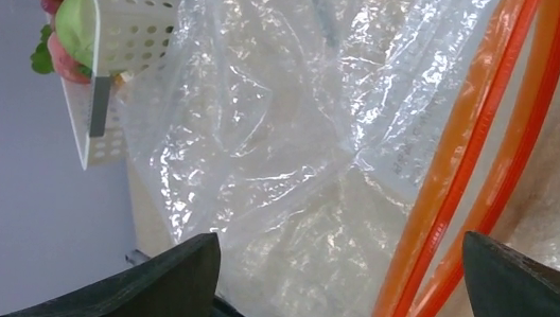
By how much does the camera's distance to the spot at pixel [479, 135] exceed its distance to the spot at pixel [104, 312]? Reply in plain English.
Behind the spot at pixel [104, 312], at a greater camera distance, sits the spot at pixel [479, 135], by 4.0 centimeters.
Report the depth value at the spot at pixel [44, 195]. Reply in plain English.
Seen from the camera, the spot at pixel [44, 195] lies at a depth of 71.1 centimeters.
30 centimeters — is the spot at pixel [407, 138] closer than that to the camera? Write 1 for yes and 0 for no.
1
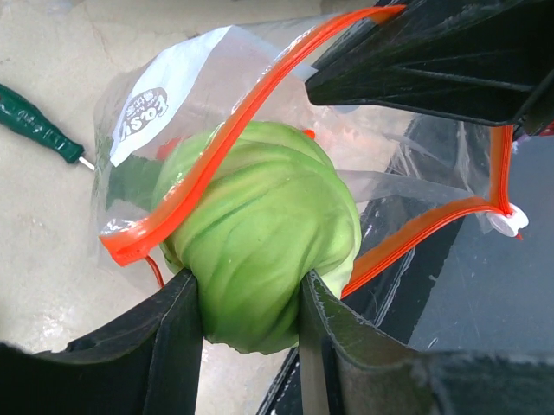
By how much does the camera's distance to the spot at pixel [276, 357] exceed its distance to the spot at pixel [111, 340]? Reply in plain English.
Behind the spot at pixel [111, 340], at a greater camera distance, sits the spot at pixel [276, 357], by 29.9 centimeters.
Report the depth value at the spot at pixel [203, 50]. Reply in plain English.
Seen from the camera, the spot at pixel [203, 50] lies at a depth of 13.8 centimeters.
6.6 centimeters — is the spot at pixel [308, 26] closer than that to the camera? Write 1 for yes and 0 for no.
0
